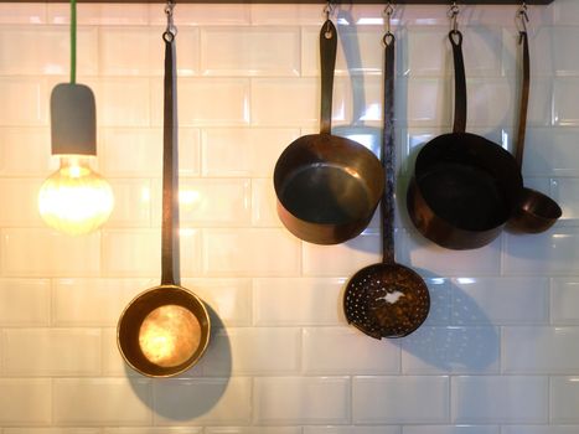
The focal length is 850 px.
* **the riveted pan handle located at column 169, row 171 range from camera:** 1.24 m
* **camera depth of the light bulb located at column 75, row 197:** 1.10 m
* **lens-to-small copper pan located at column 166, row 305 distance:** 1.27 m
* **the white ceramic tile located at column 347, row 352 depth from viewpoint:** 1.28 m
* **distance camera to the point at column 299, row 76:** 1.26 m
